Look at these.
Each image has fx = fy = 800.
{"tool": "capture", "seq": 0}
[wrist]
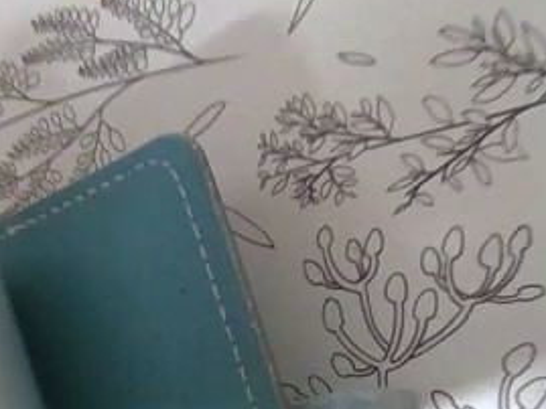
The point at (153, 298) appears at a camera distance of 11.2 cm.
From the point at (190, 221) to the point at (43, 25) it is 6.2 cm.
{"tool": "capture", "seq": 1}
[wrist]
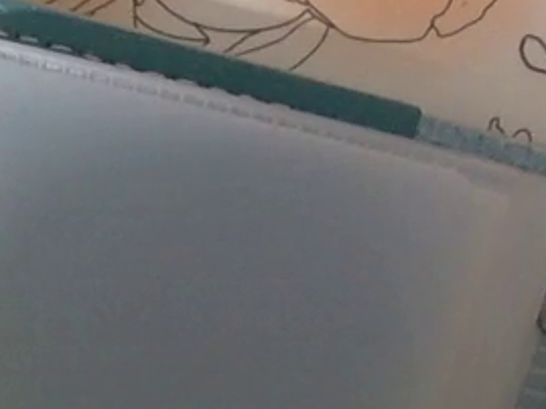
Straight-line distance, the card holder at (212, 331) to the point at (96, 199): 1.8 cm.
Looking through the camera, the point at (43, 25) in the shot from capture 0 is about 15.0 cm away.
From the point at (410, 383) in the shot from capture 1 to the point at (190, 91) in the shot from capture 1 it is 3.8 cm.
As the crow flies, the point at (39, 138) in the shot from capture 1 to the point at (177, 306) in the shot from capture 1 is 2.2 cm.
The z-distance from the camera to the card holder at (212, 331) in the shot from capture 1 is 8.1 cm.
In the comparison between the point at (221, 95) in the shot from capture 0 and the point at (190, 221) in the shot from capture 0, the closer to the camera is the point at (190, 221) in the shot from capture 0.
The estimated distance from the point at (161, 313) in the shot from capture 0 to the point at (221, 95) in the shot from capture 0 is 4.2 cm.
